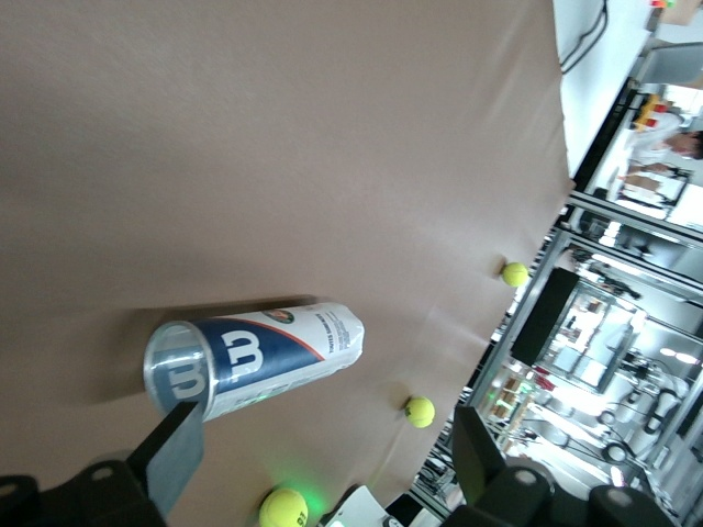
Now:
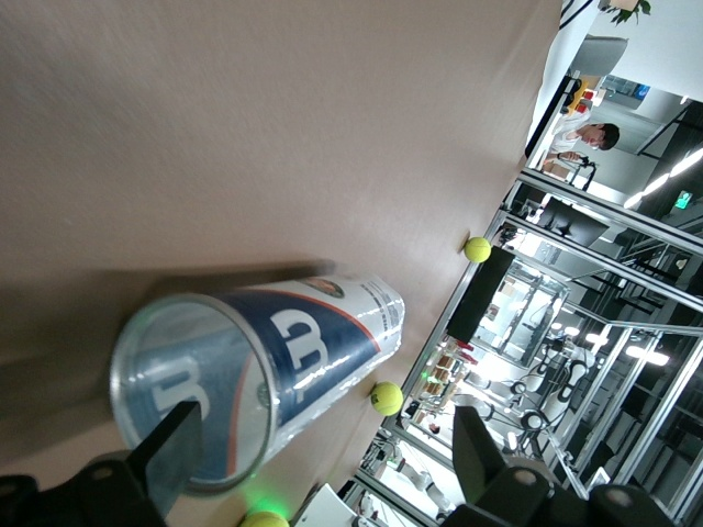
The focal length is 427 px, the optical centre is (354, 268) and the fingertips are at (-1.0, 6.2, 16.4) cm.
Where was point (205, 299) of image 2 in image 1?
[186, 323]
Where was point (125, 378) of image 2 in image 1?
[153, 365]
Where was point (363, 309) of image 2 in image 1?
[308, 331]
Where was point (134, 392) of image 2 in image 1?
[158, 374]
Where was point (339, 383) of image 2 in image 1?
[275, 376]
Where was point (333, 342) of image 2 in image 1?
[269, 350]
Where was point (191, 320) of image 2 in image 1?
[184, 334]
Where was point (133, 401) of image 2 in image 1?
[157, 379]
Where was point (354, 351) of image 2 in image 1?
[290, 358]
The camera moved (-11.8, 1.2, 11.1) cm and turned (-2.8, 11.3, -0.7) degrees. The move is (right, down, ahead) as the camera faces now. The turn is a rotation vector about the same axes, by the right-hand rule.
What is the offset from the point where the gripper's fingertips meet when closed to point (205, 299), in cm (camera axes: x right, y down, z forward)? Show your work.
Match in image 1: (186, 323)
Lens distortion: small
With the camera's turn undone = (186, 323) rotated by (2.8, -11.3, 0.7) degrees = (80, 304)
Shift in x = 80 - 205 = -125 px
Pixels from centre = 80 - 354 = -274 px
Depth = (focal length · move right - pixels from centre · move ahead) / shift = (427 · (-11.8) - (-274) · 11.1) / (-125) = (-5038.6 - (-3041.4)) / (-125) = -1997.2 / (-125) = 16.0 cm
Right of the camera = (x - centre x) · depth / focal length = (205 - 354) · 16.0 / 427 = -5.6 cm
Down from the camera = (y - centre y) · depth / focal length = (299 - 268) · 16.0 / 427 = 1.2 cm
Offset = (right, down, depth) - fingertips = (-5.6, 1.2, 16.0) - (-1.0, 6.2, 16.4) = (-4.6, -5.0, -0.4) cm
Is that point where the fingertips would close? no
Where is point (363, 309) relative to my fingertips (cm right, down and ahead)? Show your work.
Match in image 1: (308, 331)
Lens distortion: small
With the camera's turn undone = (308, 331) rotated by (2.8, -11.3, 0.7) degrees = (220, 311)
Shift in x = 220 - 363 = -143 px
Pixels from centre = 220 - 354 = -134 px
Depth = (focal length · move right - pixels from centre · move ahead) / shift = (427 · (-11.8) - (-134) · 11.1) / (-143) = (-5038.6 - (-1487.4)) / (-143) = -3551.2 / (-143) = 24.8 cm
Right of the camera = (x - centre x) · depth / focal length = (363 - 354) · 24.8 / 427 = 0.5 cm
Down from the camera = (y - centre y) · depth / focal length = (309 - 268) · 24.8 / 427 = 2.4 cm
Offset = (right, down, depth) - fingertips = (0.5, 2.4, 24.8) - (-1.0, 6.2, 16.4) = (1.5, -3.8, 8.4) cm
Is that point where the fingertips would close? no
